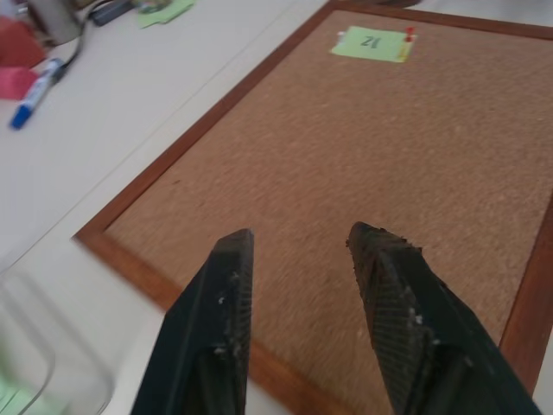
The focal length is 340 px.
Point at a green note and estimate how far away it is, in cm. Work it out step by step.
Pixel: (359, 42)
Endpoints: (339, 40), (410, 48)
Apparent size = sqrt((410 - 339)^2 + (48 - 40)^2) = 71 px
True size: about 7.4 cm
Distance from the camera = focal length * true size / apparent size = 340 * 7.4 / 71 = 35.4 cm
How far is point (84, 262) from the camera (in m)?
0.257
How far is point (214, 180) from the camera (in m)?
0.272
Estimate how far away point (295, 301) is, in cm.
20.3
